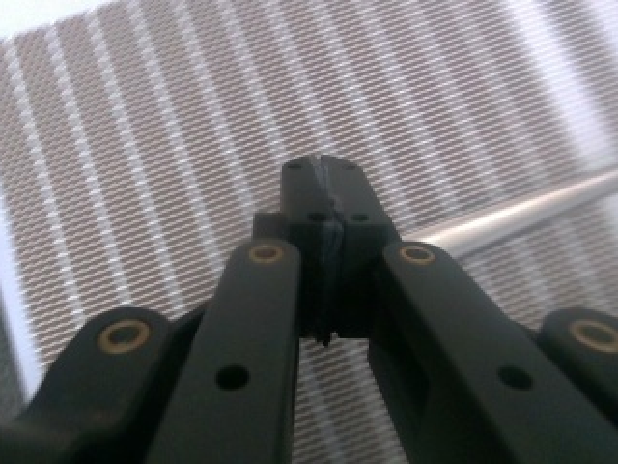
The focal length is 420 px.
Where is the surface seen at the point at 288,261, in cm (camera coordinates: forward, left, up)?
(7.6, 0.4, -0.5)

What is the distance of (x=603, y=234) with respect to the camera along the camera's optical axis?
0.12 meters

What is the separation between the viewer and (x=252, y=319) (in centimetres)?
6.3

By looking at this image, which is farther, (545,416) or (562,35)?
(562,35)

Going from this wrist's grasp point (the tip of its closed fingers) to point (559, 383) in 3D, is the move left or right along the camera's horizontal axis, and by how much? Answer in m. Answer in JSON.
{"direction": "right", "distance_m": 0.032}

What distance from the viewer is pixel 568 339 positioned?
0.06 m

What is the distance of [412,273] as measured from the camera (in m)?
0.07

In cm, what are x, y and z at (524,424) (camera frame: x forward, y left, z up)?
(4.8, -2.4, -2.2)

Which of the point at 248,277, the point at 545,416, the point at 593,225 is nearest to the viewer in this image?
the point at 545,416

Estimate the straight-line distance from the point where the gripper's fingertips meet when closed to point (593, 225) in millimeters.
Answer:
81

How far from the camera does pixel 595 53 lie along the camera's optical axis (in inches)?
5.08

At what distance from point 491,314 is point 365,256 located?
1.05 inches

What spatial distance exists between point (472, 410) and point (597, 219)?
0.10 metres

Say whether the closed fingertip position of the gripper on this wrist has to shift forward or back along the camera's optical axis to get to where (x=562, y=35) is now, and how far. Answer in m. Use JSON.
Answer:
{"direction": "forward", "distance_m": 0.022}

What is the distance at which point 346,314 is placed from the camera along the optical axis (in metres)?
0.09

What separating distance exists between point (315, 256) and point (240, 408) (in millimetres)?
40

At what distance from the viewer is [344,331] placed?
0.09 metres

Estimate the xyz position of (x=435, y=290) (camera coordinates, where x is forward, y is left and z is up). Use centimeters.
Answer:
(7.1, -2.1, -1.0)

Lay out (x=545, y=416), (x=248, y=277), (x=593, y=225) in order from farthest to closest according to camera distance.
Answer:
1. (x=593, y=225)
2. (x=248, y=277)
3. (x=545, y=416)

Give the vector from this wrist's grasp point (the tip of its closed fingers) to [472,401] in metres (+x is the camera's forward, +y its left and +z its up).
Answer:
(-0.055, -0.020, -0.025)

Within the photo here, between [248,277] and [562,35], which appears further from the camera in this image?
[562,35]

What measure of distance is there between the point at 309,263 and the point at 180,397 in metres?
0.04

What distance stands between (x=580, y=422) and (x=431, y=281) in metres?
0.03

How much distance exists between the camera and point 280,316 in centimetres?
6.4

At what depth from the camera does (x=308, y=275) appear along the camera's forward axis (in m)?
0.09
